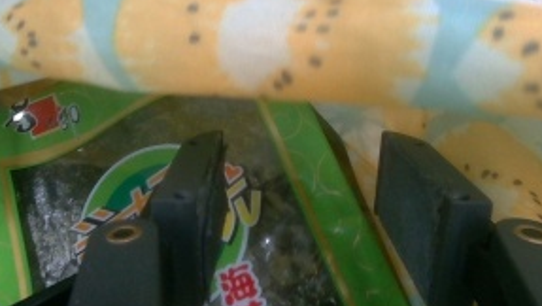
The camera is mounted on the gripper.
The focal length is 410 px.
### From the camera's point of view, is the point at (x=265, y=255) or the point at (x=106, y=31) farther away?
point at (x=265, y=255)

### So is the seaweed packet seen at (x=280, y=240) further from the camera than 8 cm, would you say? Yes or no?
yes

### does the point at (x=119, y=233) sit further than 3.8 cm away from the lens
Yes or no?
yes

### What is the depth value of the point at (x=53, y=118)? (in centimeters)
13.2

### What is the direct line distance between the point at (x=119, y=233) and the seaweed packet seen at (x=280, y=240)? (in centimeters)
6.8

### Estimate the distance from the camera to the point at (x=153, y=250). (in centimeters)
6.4

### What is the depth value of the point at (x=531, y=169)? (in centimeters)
9.0

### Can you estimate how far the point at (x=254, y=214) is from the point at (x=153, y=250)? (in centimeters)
6.3

